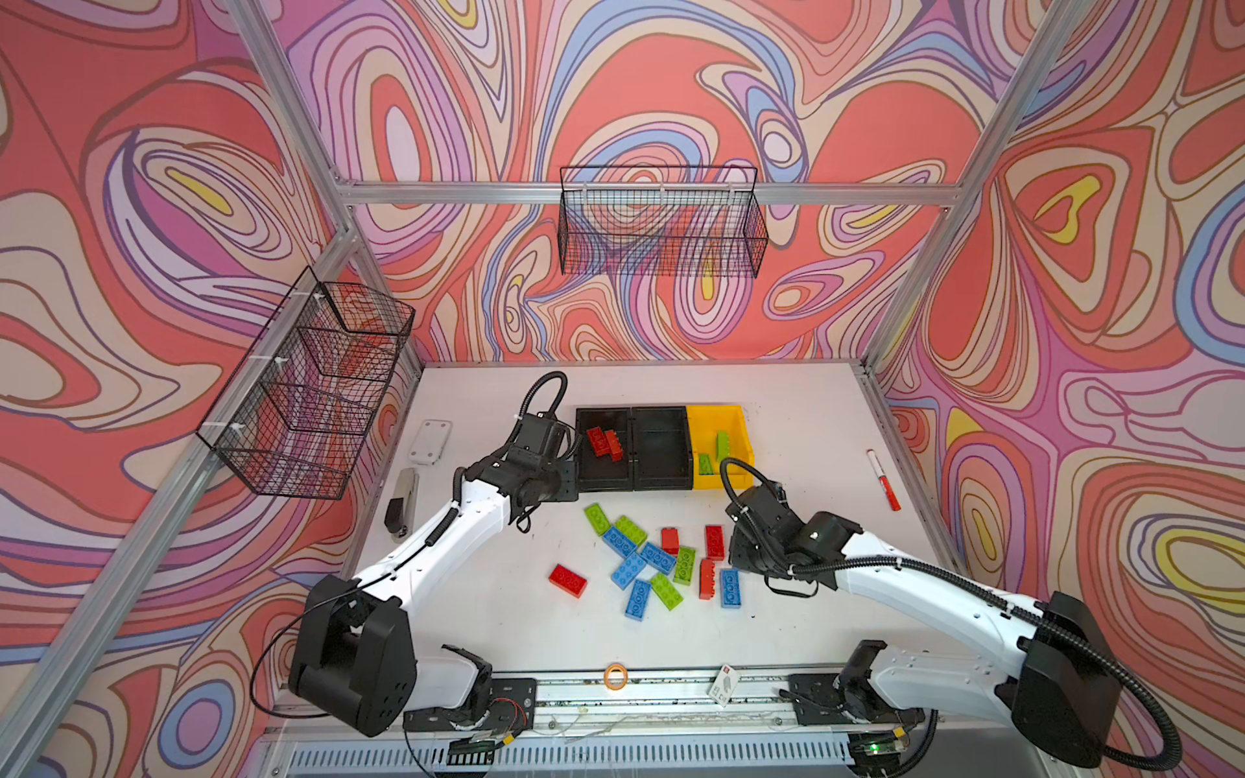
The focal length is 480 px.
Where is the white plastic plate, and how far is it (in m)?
(432, 437), 1.073 m
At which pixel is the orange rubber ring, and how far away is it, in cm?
(615, 666), 77.2 cm
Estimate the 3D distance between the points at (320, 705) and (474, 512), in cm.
21.0
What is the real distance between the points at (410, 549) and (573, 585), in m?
0.436
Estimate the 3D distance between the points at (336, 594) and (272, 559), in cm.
46.8
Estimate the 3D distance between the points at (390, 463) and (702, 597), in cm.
73.8
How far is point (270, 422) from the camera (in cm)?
71.6
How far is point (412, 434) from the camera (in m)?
1.095
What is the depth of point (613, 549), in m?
0.912
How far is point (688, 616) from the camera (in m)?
0.840
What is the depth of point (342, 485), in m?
0.670
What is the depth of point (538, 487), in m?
0.636
